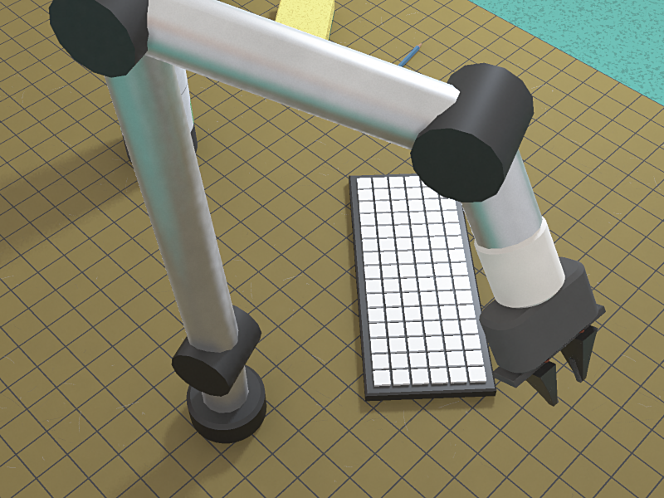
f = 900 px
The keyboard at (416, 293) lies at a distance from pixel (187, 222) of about 37 centimetres.
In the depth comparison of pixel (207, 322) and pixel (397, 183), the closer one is pixel (207, 322).
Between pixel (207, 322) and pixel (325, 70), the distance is 29 centimetres.
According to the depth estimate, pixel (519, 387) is 91 centimetres from the camera.
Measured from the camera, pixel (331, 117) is 53 centimetres away.
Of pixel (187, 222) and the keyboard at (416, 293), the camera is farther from the keyboard at (416, 293).
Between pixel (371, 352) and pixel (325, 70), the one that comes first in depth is pixel (325, 70).
